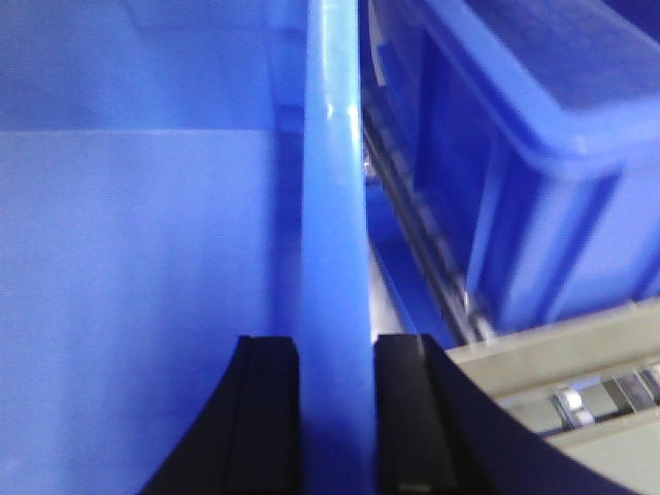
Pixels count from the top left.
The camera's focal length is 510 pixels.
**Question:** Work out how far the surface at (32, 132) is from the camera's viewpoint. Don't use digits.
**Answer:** Twelve inches

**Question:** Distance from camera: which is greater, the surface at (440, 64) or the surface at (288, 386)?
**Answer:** The surface at (440, 64)

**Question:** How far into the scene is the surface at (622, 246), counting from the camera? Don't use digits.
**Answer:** Eleven inches

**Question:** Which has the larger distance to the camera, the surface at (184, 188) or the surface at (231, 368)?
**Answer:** The surface at (184, 188)

